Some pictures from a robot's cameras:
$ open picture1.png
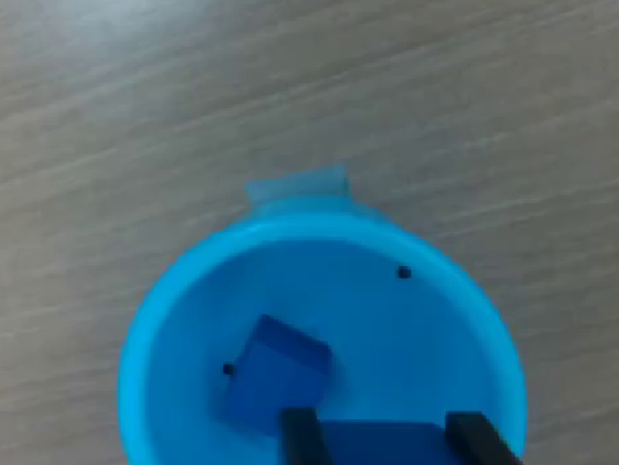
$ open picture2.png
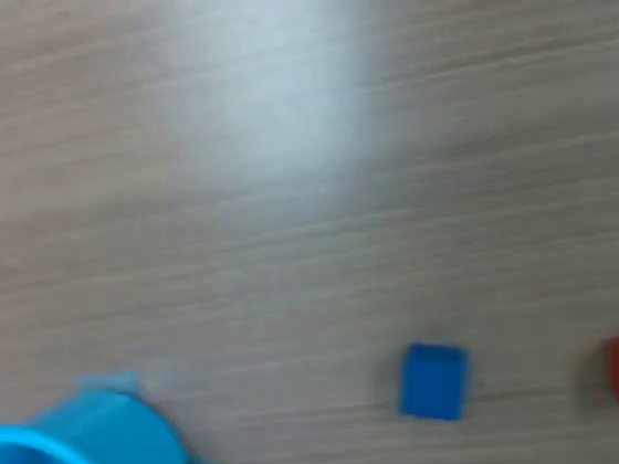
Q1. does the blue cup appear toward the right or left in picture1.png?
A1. right

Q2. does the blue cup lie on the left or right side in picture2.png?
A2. left

